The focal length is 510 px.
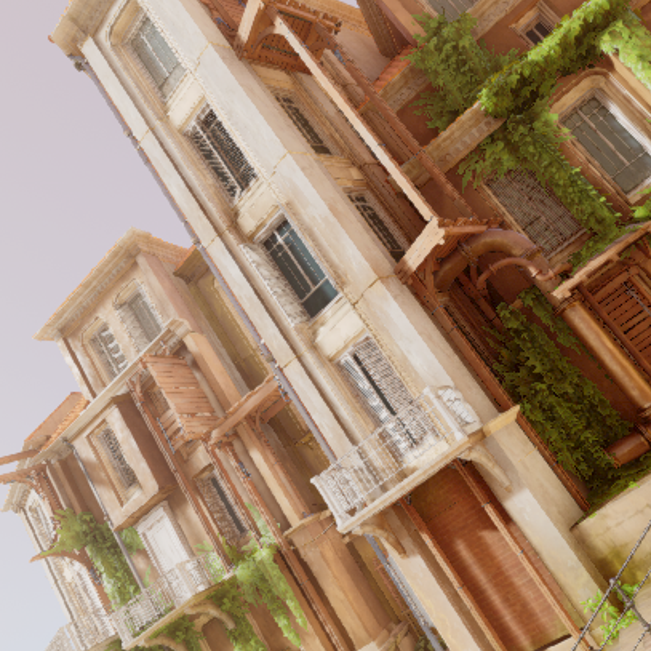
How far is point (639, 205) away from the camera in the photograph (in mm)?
11532

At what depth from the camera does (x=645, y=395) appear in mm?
9724

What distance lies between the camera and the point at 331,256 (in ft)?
39.1

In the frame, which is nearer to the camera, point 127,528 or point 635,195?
point 635,195

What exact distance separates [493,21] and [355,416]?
504 inches

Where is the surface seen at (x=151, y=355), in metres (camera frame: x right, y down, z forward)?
(-5.69, 1.12, 17.88)

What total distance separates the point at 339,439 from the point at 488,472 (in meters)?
3.49

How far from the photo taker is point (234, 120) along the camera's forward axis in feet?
44.9

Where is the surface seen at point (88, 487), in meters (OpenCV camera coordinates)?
(-9.22, 6.48, 20.87)

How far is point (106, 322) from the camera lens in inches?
838

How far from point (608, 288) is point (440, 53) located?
9.12 metres

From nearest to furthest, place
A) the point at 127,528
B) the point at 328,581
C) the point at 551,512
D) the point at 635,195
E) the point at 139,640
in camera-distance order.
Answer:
the point at 551,512 < the point at 635,195 < the point at 328,581 < the point at 139,640 < the point at 127,528

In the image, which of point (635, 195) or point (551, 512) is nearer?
point (551, 512)

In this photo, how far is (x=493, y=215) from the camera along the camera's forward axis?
12.7 metres

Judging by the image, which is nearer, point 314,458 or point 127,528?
point 314,458

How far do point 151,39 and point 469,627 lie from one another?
17241 mm

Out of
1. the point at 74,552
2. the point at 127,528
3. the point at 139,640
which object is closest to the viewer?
the point at 139,640

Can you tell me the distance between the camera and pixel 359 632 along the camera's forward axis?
1441 centimetres

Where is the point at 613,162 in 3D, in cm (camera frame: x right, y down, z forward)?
(699, -391, 1215)

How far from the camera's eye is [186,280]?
2161 centimetres

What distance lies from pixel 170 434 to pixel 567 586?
14646 millimetres

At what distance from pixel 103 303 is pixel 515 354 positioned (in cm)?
1625

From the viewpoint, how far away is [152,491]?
18560mm
